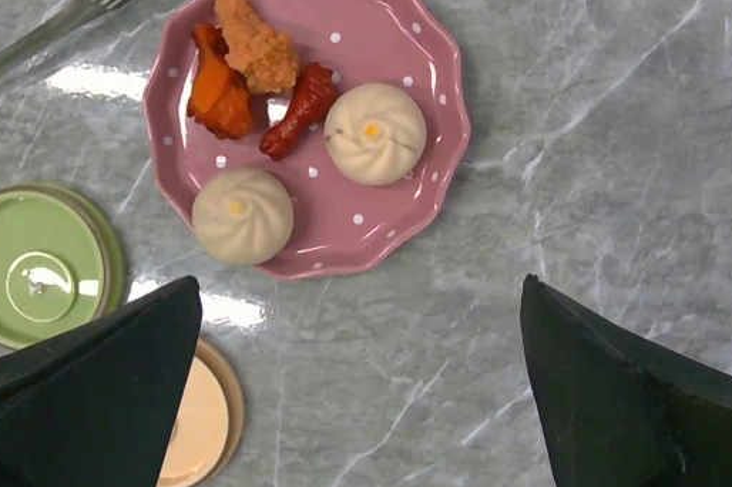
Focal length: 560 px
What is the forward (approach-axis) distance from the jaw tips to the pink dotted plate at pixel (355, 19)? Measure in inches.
9.1 inches

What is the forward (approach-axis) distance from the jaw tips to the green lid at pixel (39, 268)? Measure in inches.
5.0 inches

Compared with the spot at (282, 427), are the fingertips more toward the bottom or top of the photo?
Top

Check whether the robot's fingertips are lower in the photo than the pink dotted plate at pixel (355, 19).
Yes

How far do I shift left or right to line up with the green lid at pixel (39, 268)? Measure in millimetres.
Left by 217 millimetres

